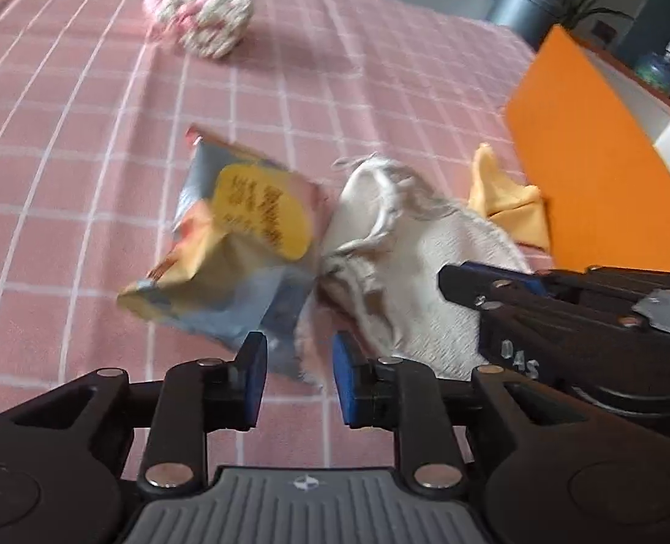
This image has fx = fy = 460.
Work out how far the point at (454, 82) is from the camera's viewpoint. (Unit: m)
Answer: Approximately 0.455 m.
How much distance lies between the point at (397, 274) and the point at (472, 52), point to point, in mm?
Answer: Approximately 445 mm.
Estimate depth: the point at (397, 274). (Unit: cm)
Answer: Approximately 24.2 cm.
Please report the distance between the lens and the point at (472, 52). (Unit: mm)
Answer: Approximately 541 mm.
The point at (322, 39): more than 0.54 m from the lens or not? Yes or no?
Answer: No.
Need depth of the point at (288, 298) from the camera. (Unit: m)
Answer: Approximately 0.194 m.
